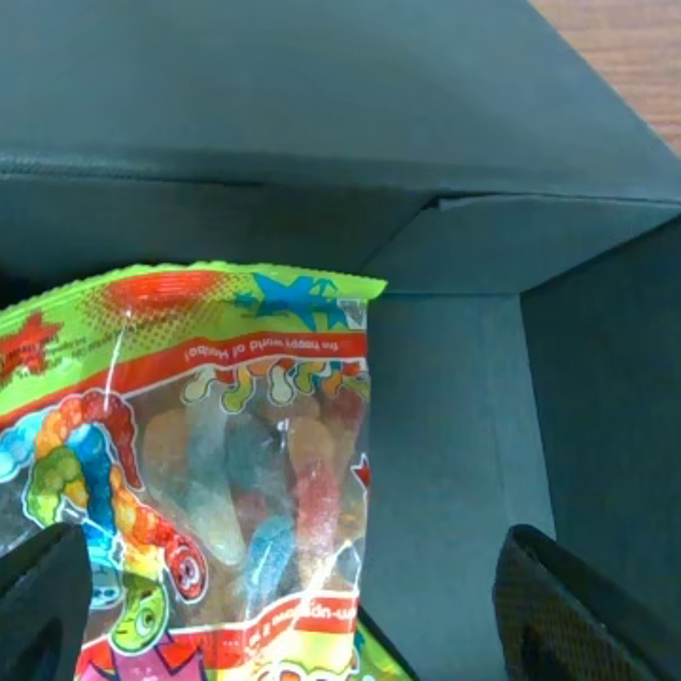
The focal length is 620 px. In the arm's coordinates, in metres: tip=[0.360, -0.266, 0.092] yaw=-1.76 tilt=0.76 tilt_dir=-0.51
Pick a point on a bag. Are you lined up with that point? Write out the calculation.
Bag: pixel (192, 445)
Going straight down, the gripper lands at: (208, 535)
Offset right in the image ≈ -0.005 m
Offset up in the image ≈ 0.023 m
Image right, in the arm's axes = (cos(yaw), sin(yaw)) = (cos(-1.76), sin(-1.76)) = (-0.188, -0.982)
Image up, in the arm's axes = (-sin(yaw), cos(yaw)) = (0.982, -0.188)
Move = offset right · image right + offset up · image up = -0.005 · (-0.188, -0.982) + 0.023 · (0.982, -0.188) = (0.024, 0.001) m
New position = tip + move = (0.360, -0.266) + (0.024, 0.001) = (0.384, -0.265) m
Length of the move = √(0.024² + 0.001²) = 0.024 m
Lined up (within 0.02 m)? 0.024 ≥ 0.02, so no
